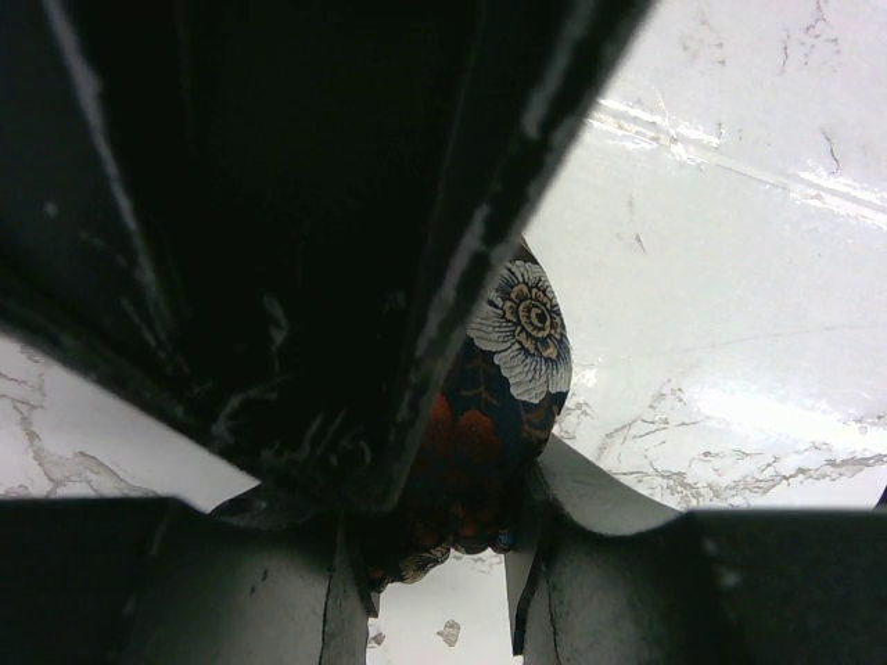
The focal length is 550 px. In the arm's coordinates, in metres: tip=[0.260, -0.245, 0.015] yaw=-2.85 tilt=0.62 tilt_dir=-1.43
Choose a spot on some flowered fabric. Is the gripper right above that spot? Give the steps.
Flowered fabric: pixel (501, 401)
Spot straight below the gripper: (445, 402)
Offset right in the picture ~ 0.003 m
Offset up in the picture ~ 0.024 m
Picture right, in the arm's axes = (cos(yaw), sin(yaw)) = (cos(-2.85), sin(-2.85)) = (-0.958, -0.287)
Picture up, in the arm's axes = (-sin(yaw), cos(yaw)) = (0.287, -0.958)
Move = offset right * picture right + offset up * picture up = 0.003 * (-0.958, -0.287) + 0.024 * (0.287, -0.958) = (0.004, -0.024) m
New position = tip + move = (0.260, -0.245) + (0.004, -0.024) = (0.264, -0.269) m
Distance to move = sqrt(0.004**2 + (-0.024)**2) = 0.024 m
Lined up (within 0.02 m)? 0.024 >= 0.02, so no
